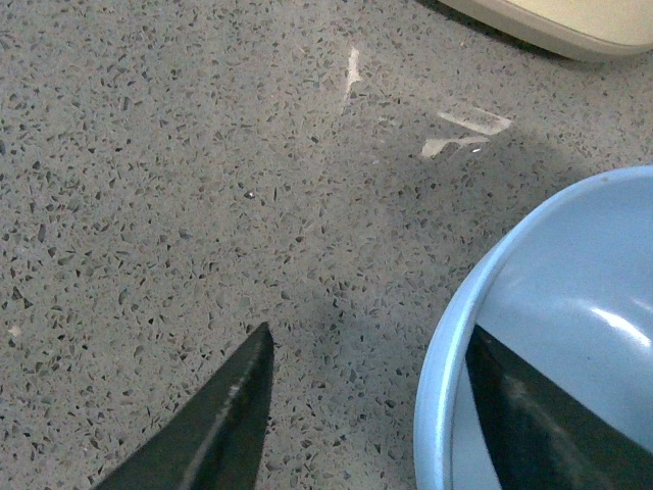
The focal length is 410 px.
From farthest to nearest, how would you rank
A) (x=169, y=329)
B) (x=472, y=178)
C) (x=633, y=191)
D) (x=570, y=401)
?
(x=472, y=178), (x=169, y=329), (x=633, y=191), (x=570, y=401)

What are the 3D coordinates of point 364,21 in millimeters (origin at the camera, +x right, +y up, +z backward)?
(16, 94, -166)

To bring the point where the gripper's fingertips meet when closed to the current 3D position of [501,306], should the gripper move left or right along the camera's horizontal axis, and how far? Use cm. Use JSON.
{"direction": "right", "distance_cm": 4.5}

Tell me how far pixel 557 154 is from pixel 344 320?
0.372 ft

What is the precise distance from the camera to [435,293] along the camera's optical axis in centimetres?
13.9

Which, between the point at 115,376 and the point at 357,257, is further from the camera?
the point at 357,257

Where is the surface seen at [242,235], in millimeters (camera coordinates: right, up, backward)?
(-27, 5, -132)

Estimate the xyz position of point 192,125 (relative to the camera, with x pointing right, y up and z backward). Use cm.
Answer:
(-4.6, 4.3, -14.0)

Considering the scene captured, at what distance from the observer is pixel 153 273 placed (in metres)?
0.124

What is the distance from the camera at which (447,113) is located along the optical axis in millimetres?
161

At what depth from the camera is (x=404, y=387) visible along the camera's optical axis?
0.420 ft

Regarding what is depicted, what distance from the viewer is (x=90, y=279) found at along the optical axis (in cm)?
12.0

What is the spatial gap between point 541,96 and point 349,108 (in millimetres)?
86

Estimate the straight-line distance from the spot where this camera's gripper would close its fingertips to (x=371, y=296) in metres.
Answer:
0.034

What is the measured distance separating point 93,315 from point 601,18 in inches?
7.74

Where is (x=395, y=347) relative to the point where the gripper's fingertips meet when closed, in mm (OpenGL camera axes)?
(13, -10, -29)

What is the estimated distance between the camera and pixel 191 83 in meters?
0.144

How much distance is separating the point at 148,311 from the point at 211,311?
0.018 metres

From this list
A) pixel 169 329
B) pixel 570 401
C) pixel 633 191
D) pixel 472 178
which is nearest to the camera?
pixel 570 401

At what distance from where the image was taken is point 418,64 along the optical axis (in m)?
0.165

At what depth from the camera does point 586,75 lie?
0.181m

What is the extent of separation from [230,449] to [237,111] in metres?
0.113

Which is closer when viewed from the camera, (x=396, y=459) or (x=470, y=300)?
(x=470, y=300)

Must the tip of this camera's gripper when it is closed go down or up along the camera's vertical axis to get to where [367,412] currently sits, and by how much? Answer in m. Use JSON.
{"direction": "down", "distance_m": 0.028}

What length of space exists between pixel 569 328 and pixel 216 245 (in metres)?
0.119

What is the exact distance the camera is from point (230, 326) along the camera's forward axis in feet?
0.406

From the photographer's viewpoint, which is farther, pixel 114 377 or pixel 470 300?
pixel 114 377
